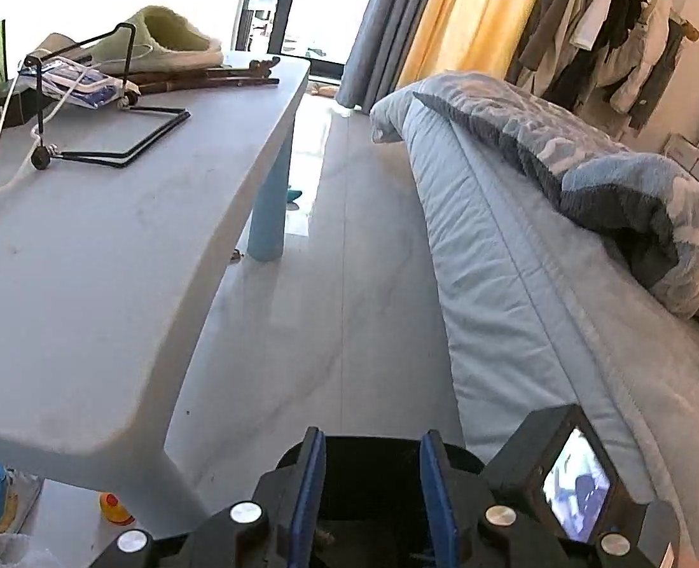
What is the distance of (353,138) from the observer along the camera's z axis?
1.54 m

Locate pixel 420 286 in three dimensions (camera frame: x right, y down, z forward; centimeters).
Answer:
(17.3, 0.5, 95.3)

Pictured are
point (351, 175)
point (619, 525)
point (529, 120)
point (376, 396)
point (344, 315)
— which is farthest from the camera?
point (351, 175)

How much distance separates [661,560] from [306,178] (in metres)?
1.24

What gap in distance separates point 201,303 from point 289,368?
506mm

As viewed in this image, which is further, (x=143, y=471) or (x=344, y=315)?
(x=344, y=315)

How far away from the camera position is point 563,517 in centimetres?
11.9

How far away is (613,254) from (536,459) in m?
0.38

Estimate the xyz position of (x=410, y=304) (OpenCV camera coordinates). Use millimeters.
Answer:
(141, 48, 899)

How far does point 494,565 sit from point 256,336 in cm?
71.9

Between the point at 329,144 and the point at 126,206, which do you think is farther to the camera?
the point at 329,144

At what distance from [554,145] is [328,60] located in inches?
76.06

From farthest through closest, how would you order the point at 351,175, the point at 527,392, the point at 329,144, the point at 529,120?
the point at 329,144
the point at 351,175
the point at 529,120
the point at 527,392

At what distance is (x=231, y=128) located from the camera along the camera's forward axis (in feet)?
1.18

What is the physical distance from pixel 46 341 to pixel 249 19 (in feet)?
7.30

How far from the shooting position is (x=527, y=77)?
150.9 cm

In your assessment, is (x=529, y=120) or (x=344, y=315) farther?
(x=344, y=315)

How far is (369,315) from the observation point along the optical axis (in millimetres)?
845

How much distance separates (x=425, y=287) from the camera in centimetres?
95.3

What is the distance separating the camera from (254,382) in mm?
668

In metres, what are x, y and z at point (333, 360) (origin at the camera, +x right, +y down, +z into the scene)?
(-0.031, 0.145, 0.739)

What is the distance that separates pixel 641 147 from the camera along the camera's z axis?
190.0 cm

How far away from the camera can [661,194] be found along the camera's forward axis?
30.3 cm
